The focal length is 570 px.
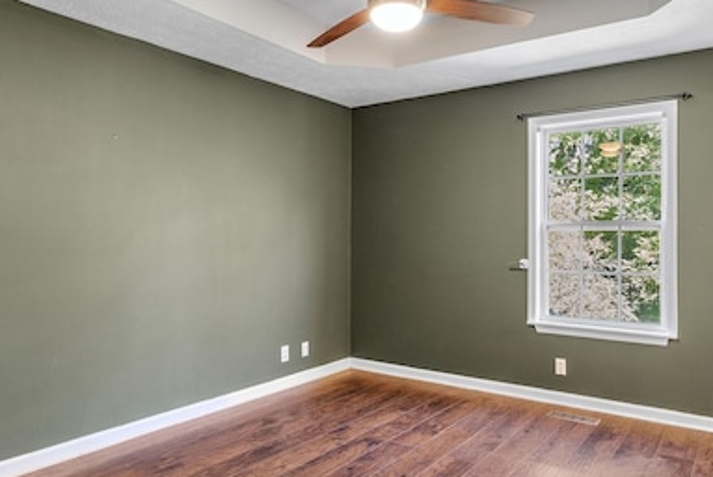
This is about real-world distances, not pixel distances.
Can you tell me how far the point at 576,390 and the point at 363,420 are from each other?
1616 mm

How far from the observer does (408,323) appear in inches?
201

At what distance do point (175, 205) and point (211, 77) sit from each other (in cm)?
99

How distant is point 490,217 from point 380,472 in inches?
92.1

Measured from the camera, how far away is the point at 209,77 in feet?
13.8

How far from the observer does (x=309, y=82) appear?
15.4 feet

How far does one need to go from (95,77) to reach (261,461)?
2.51 metres

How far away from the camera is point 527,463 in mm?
3168

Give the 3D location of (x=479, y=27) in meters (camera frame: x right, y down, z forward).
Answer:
(0.83, -1.42, 3.80)

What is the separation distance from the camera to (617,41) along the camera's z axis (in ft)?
11.7

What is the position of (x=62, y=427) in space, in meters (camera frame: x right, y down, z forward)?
(-1.69, 1.09, 3.37)

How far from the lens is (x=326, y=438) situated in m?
3.62

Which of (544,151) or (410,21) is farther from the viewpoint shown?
(544,151)

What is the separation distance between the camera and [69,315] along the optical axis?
3426 millimetres

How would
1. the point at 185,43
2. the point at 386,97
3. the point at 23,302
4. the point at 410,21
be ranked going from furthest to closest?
the point at 386,97, the point at 185,43, the point at 23,302, the point at 410,21

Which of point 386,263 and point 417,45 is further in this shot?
point 386,263

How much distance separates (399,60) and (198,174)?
169 centimetres

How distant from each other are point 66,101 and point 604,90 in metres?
3.57

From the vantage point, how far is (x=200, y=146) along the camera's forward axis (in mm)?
4169

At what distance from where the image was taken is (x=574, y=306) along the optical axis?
4.30m

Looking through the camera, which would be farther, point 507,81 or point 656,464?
point 507,81

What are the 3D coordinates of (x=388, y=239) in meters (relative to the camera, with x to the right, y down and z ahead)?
(0.30, 0.01, 5.26)

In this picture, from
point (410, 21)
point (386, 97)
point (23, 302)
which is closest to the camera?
point (410, 21)
